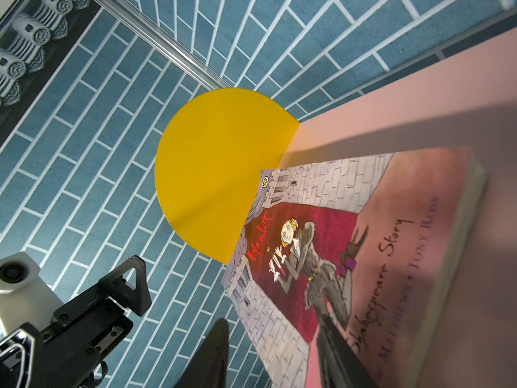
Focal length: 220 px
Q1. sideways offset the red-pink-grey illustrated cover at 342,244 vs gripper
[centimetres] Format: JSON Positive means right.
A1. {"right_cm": 4.1}

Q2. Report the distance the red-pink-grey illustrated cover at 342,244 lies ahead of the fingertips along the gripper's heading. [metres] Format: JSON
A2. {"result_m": 0.036}

